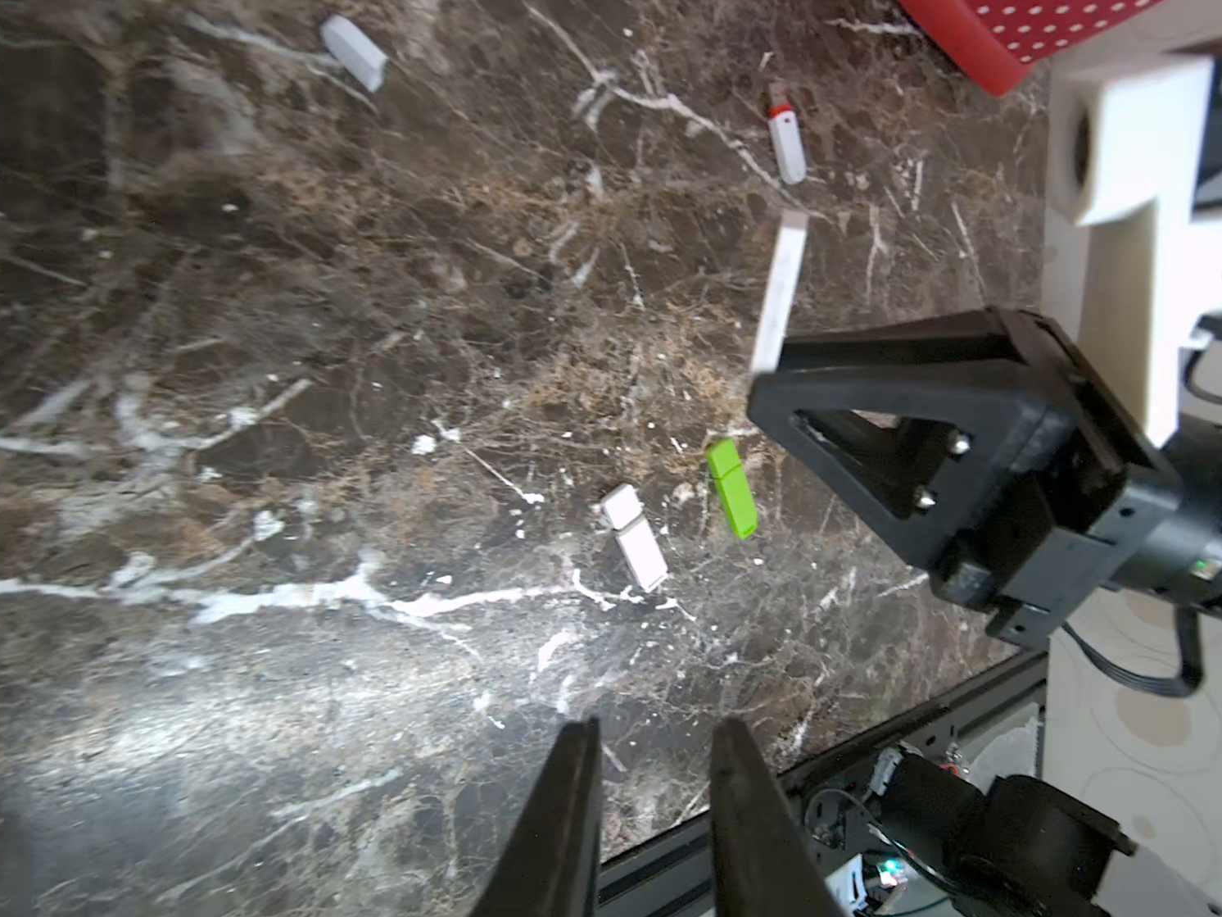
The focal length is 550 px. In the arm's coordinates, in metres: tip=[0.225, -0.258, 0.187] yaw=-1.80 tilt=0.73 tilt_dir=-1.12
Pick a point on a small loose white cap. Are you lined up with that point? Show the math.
Small loose white cap: at (353, 52)
Where the gripper would land, going straight down: (420, 549)
Error right in the picture ~ -0.025 m
Error up in the picture ~ 0.182 m
Picture right, in the arm's axes = (cos(yaw), sin(yaw)) = (cos(-1.80), sin(-1.80)) = (-0.227, -0.974)
Picture up, in the arm's axes = (-sin(yaw), cos(yaw)) = (0.974, -0.227)
Move = error right * picture right + error up * picture up = -0.025 * (-0.227, -0.974) + 0.182 * (0.974, -0.227) = (0.183, -0.017) m
Goal = tip + move = (0.225, -0.258) + (0.183, -0.017) = (0.408, -0.275) m
Length of the move = sqrt(0.183**2 + (-0.017)**2) = 0.184 m
Lined up (within 0.02 m)? 0.184 >= 0.02, so no
